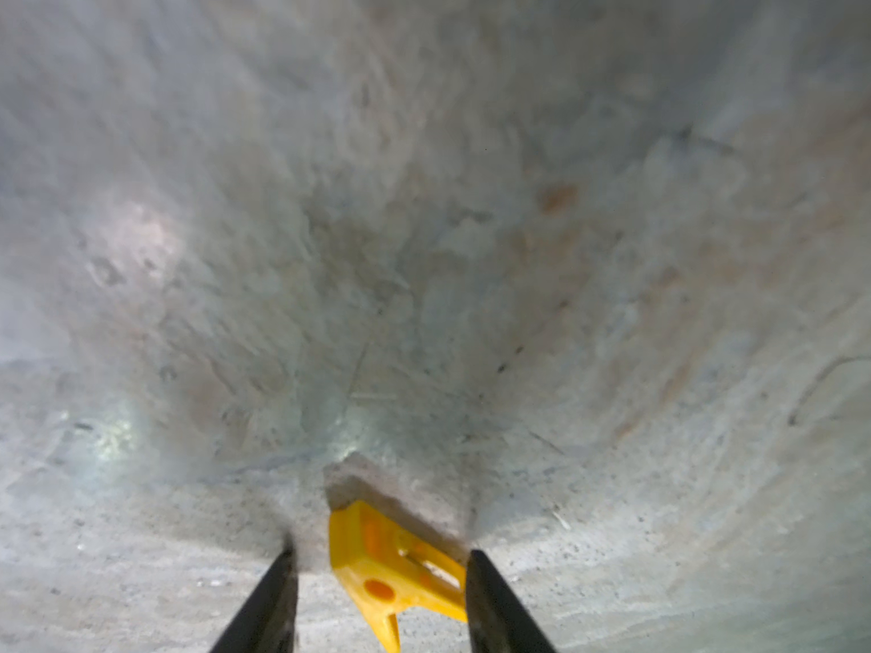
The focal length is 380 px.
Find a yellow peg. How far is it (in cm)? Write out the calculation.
Location: (382, 562)
Edge pixels: (352, 598), (430, 546)
Apparent span = √((430 − 352)² + (598 − 546)²) = 94 px
Real span ≈ 2.2 cm
Depth = focal length × real span / apparent span = 380 × 2.2 / 94 = 8.9 cm
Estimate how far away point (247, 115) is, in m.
0.045
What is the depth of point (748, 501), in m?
0.112
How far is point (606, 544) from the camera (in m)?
0.116
